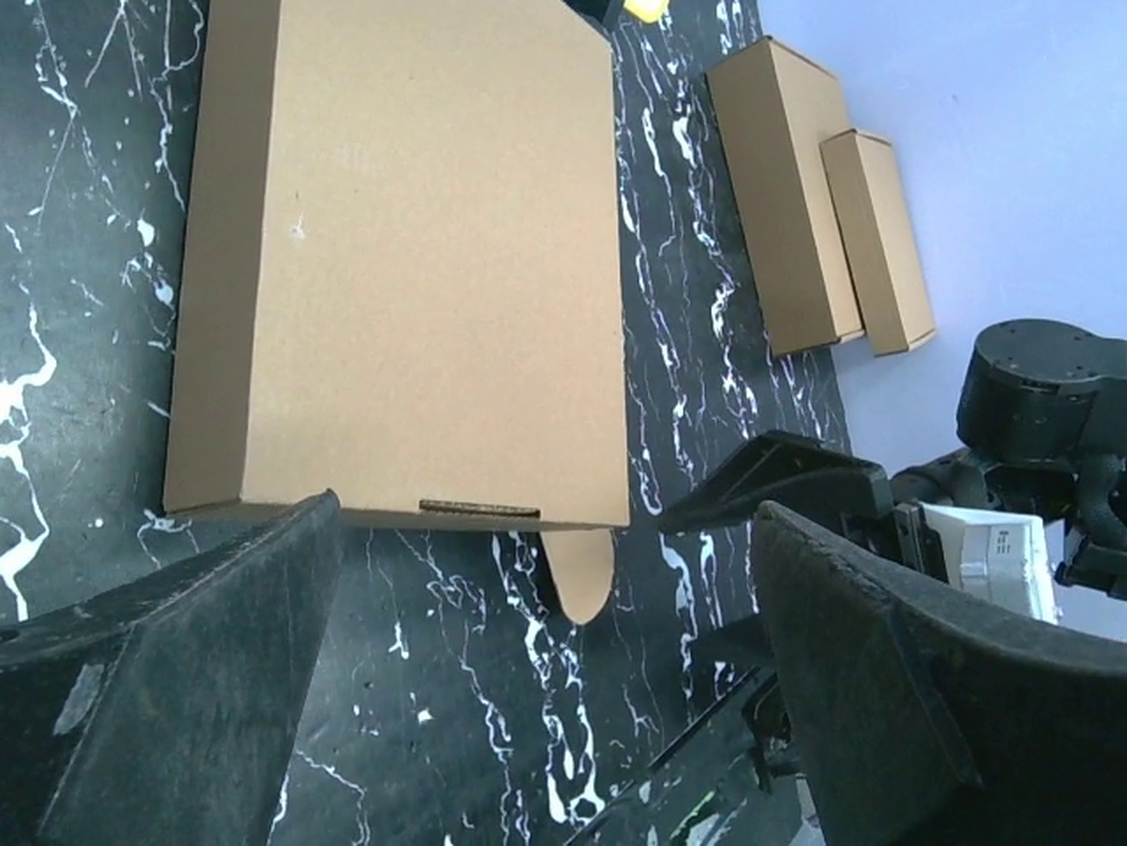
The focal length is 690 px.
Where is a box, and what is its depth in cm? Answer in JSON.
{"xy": [405, 247], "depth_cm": 24.7}
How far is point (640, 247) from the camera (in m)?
0.482
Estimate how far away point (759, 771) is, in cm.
49.6
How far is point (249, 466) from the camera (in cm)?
19.4
